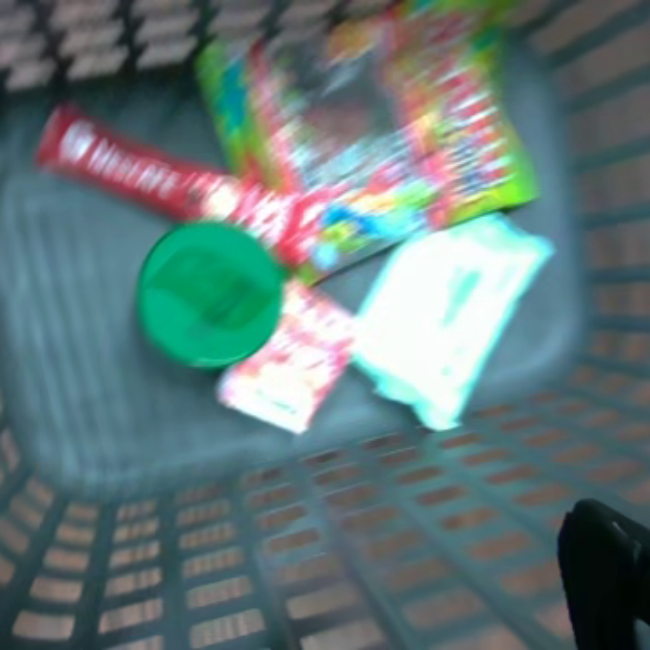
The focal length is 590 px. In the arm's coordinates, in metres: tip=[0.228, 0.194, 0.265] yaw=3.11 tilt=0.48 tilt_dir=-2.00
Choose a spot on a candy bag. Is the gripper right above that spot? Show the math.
Candy bag: pixel (407, 127)
Going straight down, the gripper lands at: (187, 375)
Error right in the image ≈ 0.117 m
Error up in the image ≈ 0.138 m
Image right, in the arm's axes = (cos(yaw), sin(yaw)) = (cos(3.11), sin(3.11)) = (-1.000, 0.032)
Image up, in the arm's axes = (-sin(yaw), cos(yaw)) = (-0.032, -1.000)
Move = error right × image right + error up × image up = 0.117 × (-1.000, 0.032) + 0.138 × (-0.032, -1.000) = (-0.121, -0.134) m
Goal = tip + move = (0.228, 0.194) + (-0.121, -0.134) = (0.107, 0.060) m
Length of the move = √((-0.121)² + (-0.134)²) = 0.181 m
Lined up (within 0.02 m)? 0.181 ≥ 0.02, so no
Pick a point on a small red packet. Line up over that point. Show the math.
Small red packet: pixel (289, 354)
Going straight down, the gripper lands at: (187, 375)
Error right in the image ≈ 0.053 m
Error up in the image ≈ 0.014 m
Image right, in the arm's axes = (cos(yaw), sin(yaw)) = (cos(3.11), sin(3.11)) = (-1.000, 0.032)
Image up, in the arm's axes = (-sin(yaw), cos(yaw)) = (-0.032, -1.000)
Move = error right × image right + error up × image up = 0.053 × (-1.000, 0.032) + 0.014 × (-0.032, -1.000) = (-0.053, -0.012) m
Goal = tip + move = (0.228, 0.194) + (-0.053, -0.012) = (0.175, 0.182) m
Length of the move = √((-0.053)² + (-0.012)²) = 0.054 m
Lined up already (within 0.02 m)? 0.054 ≥ 0.02, so no
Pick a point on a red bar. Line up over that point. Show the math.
Red bar: pixel (118, 167)
Going straight down, the gripper lands at: (187, 375)
Error right in the image ≈ -0.038 m
Error up in the image ≈ 0.113 m
Image right, in the arm's axes = (cos(yaw), sin(yaw)) = (cos(3.11), sin(3.11)) = (-1.000, 0.032)
Image up, in the arm's axes = (-sin(yaw), cos(yaw)) = (-0.032, -1.000)
Move = error right × image right + error up × image up = -0.038 × (-1.000, 0.032) + 0.113 × (-0.032, -1.000) = (0.034, -0.114) m
Goal = tip + move = (0.228, 0.194) + (0.034, -0.114) = (0.262, 0.080) m
Length of the move = √(0.034² + (-0.114)²) = 0.119 m
Lined up already (within 0.02 m)? 0.119 ≥ 0.02, so no
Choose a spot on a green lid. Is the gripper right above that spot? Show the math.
Green lid: pixel (212, 293)
Going straight down, the gripper lands at: (187, 375)
Error right in the image ≈ 0.007 m
Error up in the image ≈ 0.044 m
Image right, in the arm's axes = (cos(yaw), sin(yaw)) = (cos(3.11), sin(3.11)) = (-1.000, 0.032)
Image up, in the arm's axes = (-sin(yaw), cos(yaw)) = (-0.032, -1.000)
Move = error right × image right + error up × image up = 0.007 × (-1.000, 0.032) + 0.044 × (-0.032, -1.000) = (-0.008, -0.044) m
Goal = tip + move = (0.228, 0.194) + (-0.008, -0.044) = (0.220, 0.150) m
Length of the move = √((-0.008)² + (-0.044)²) = 0.045 m
Lined up (within 0.02 m)? 0.045 ≥ 0.02, so no
